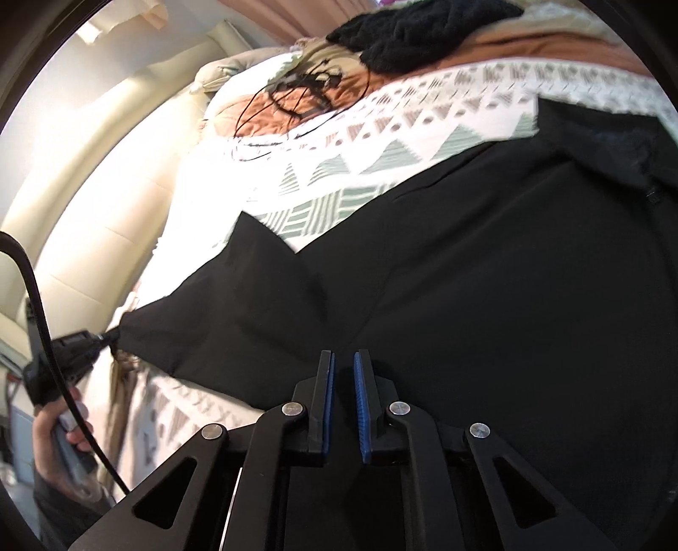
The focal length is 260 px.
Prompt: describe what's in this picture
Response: A gripper with blue-lined fingertips is over a black garment spread on a patterned bed, while a hand on the left holds another dark tool at the end of the sleeve.

Prompt: Do you think the point at (x=384, y=286) or the point at (x=567, y=322) is closer to the camera?
Response: point at (x=567, y=322)

Prompt: The point at (x=481, y=100) or the large black garment at (x=487, y=262): which one is farther away from the camera?
Response: point at (x=481, y=100)

Prompt: how far the large black garment at (x=487, y=262) from the point at (x=481, y=100)
Measure in mm. Number only.
Response: 250

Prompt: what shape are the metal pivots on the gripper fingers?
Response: Round, flat discs

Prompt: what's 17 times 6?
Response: 102

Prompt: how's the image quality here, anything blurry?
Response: The image is a bit soft, and the hand on the left looks blurry.

Prompt: Tell me the distance between the camera and the point at (x=346, y=215). Measure in mm. Number only.
Response: 219

